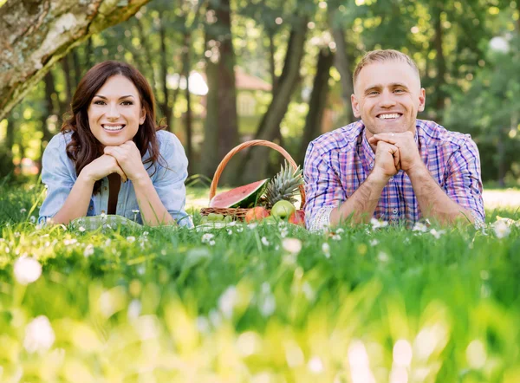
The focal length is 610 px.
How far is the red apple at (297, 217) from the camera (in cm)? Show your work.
Edge pixels: (299, 209), (299, 225)
Actual size ≈ 14.3 cm
Size in the image = 225 − 209 = 16 px
Depth = focal length × actual size / size in the image = 610 × 14.3 / 16 = 545.2 cm
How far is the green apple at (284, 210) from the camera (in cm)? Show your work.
Edge pixels: (270, 210), (295, 210)
Actual size ≈ 21.7 cm
Size in the image = 295 − 270 = 25 px
Depth = focal length × actual size / size in the image = 610 × 21.7 / 25 = 529.5 cm
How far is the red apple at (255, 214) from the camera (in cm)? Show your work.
Edge pixels: (244, 216), (269, 211)
Actual size ≈ 22.6 cm
Size in the image = √((269 − 244)² + (216 − 211)²) = 25 px
Depth = focal length × actual size / size in the image = 610 × 22.6 / 25 = 551.4 cm
